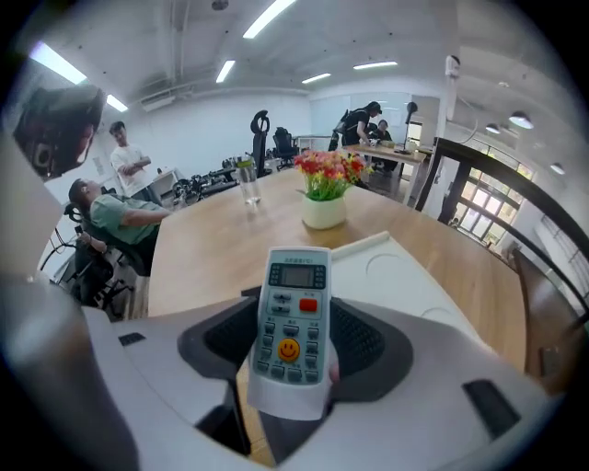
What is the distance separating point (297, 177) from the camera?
71.5cm

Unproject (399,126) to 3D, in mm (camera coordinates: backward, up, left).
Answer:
(-3042, 3282, -3221)

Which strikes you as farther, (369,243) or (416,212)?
(416,212)

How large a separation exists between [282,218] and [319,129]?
6.334 metres

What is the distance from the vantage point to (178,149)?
3414 mm

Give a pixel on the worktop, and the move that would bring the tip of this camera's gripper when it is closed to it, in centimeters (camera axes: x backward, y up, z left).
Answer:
[207,244], offset (-25.1, 2.0, 24.4)

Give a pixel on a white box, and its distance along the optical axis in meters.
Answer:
(405, 276), 0.157 meters

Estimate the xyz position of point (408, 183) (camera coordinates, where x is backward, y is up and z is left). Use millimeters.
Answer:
(-2527, 1109, -2537)

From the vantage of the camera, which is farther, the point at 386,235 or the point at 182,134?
the point at 182,134

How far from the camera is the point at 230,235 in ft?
1.238

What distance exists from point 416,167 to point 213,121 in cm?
573.4

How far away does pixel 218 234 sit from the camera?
38.9 centimetres

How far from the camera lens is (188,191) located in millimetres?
3114

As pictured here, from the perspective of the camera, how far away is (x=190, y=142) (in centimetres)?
353.8

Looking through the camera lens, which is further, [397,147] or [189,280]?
[397,147]

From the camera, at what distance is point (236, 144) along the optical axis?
4.487 metres

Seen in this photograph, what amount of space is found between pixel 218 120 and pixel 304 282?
5.963 metres

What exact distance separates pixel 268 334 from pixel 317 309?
0.127 feet

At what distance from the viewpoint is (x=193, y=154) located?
382.2 cm

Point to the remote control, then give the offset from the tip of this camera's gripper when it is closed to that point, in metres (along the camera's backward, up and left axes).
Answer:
(293, 313), offset (0.017, -0.003, -0.005)
